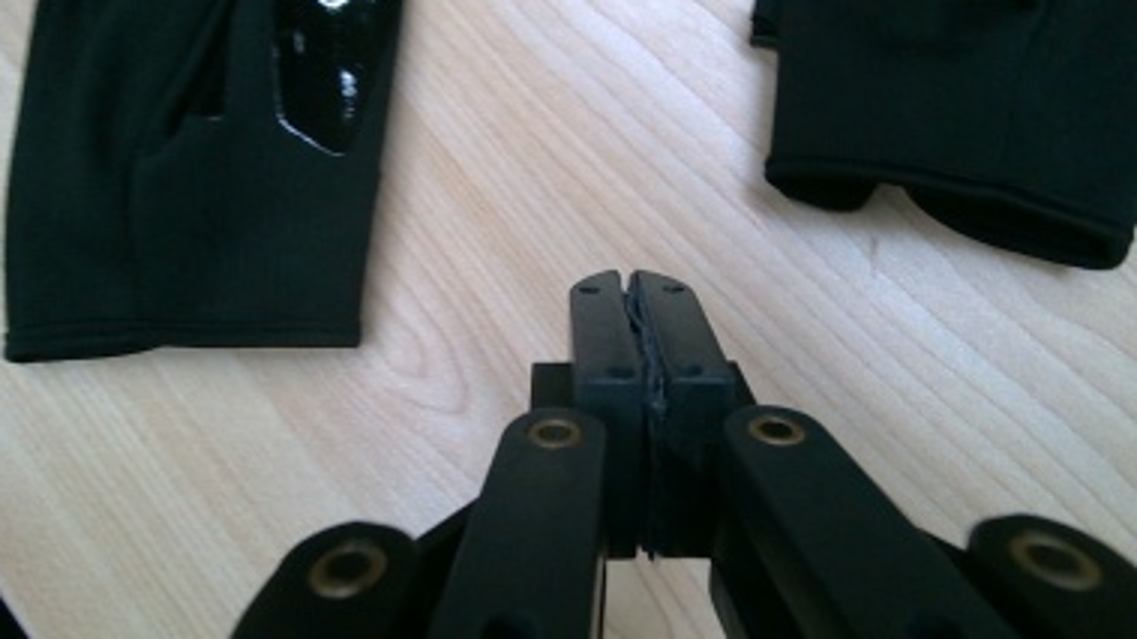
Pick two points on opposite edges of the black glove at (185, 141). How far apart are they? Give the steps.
Actual size ≈ 9.7 cm
Opposite edges: (16, 141), (382, 141)
Apparent size = 382 - 16 = 366 px
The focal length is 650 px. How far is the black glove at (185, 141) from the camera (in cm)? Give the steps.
Depth = focal length · actual size / apparent size = 650 · 9.7 / 366 = 17.2 cm
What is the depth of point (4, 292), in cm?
16.3
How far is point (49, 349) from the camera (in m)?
0.160
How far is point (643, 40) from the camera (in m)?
0.170
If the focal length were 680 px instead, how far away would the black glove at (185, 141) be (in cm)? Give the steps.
Depth = focal length · actual size / apparent size = 680 · 9.7 / 366 = 18.0 cm
